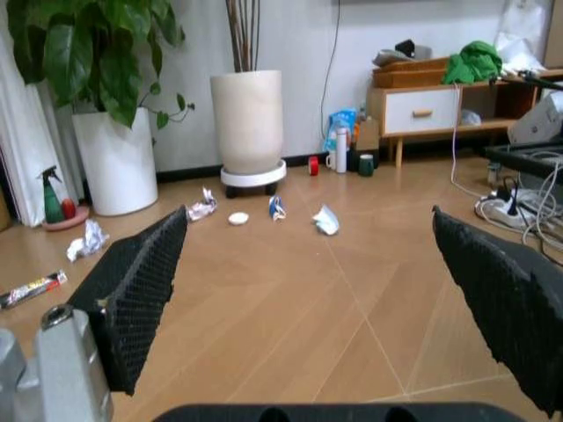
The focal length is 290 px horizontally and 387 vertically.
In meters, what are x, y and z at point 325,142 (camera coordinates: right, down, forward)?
(0.325, -0.370, 1.991)

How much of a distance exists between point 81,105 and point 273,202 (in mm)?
1113

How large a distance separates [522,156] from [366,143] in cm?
79.6

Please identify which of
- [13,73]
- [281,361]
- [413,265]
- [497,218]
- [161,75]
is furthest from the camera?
[161,75]

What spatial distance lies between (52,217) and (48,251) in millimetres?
270

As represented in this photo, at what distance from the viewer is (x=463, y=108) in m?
2.059

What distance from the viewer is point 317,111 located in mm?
2041

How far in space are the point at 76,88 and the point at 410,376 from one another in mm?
1476

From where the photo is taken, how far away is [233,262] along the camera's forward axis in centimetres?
104.7

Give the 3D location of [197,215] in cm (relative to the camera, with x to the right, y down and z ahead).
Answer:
(-40.4, 1.0, 139.8)

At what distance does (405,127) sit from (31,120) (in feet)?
6.848

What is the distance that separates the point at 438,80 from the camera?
70.19 inches

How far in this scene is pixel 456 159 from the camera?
6.315 ft

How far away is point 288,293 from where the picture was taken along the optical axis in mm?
876

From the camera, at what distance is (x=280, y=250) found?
3.595ft

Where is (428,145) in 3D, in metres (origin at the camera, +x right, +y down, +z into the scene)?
(1.166, -0.397, 2.206)

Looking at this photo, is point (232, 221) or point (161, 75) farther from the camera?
point (161, 75)

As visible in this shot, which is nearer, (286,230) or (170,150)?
(286,230)

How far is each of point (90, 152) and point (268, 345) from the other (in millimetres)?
1301

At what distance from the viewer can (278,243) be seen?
1.143 meters

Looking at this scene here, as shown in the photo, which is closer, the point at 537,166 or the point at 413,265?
the point at 413,265

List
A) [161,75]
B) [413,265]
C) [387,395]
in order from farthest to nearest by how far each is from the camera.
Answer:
[161,75] > [413,265] > [387,395]

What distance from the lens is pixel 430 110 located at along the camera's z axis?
5.824 feet
